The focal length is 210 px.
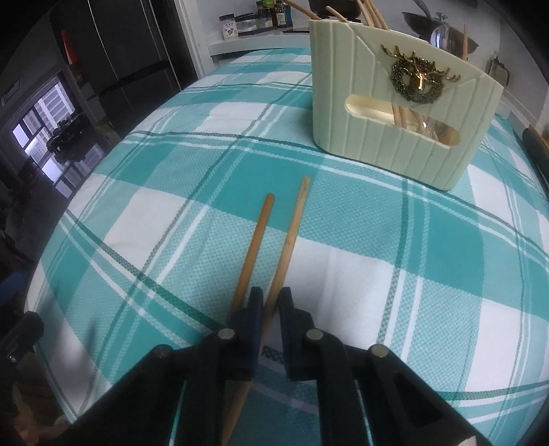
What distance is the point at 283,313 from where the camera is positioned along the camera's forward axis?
0.316ft

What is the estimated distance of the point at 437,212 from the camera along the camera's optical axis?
13.9 cm

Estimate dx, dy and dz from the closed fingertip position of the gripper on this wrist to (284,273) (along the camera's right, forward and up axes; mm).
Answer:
(8, 3, 13)

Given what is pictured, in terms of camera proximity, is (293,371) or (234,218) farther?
(234,218)

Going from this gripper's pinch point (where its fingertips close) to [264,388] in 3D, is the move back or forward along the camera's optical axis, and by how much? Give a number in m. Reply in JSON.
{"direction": "back", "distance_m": 0.031}

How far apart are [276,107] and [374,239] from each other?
0.21 metres

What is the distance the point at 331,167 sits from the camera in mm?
174

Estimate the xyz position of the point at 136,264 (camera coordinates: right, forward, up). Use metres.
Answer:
(-0.112, 0.150, -0.023)

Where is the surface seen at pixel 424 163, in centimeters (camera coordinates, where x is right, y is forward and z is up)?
(13.2, 13.8, 6.3)

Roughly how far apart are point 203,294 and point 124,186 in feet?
0.60

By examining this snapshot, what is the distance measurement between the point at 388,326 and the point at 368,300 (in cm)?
2.3

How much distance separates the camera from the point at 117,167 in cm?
23.4

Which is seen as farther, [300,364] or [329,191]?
[329,191]

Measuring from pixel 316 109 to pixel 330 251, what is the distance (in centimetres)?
12.3

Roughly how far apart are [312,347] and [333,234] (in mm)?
86

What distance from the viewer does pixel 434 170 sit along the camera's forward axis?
0.14m

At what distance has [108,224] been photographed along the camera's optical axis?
0.18 metres

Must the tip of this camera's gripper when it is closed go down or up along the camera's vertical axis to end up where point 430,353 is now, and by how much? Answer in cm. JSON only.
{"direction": "down", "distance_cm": 3.8}

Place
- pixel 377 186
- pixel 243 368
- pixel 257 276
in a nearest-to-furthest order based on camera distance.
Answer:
pixel 243 368, pixel 257 276, pixel 377 186

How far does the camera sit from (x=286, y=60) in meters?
0.38

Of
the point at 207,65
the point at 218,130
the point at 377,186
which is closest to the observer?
the point at 377,186

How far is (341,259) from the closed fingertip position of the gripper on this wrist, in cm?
5.0

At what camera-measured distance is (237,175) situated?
181 millimetres

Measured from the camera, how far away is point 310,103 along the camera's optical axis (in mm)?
239

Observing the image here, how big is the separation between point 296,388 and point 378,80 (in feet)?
0.66

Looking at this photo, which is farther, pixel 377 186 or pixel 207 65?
pixel 207 65

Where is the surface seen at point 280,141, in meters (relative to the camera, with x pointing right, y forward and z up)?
(0.010, 0.199, 0.097)
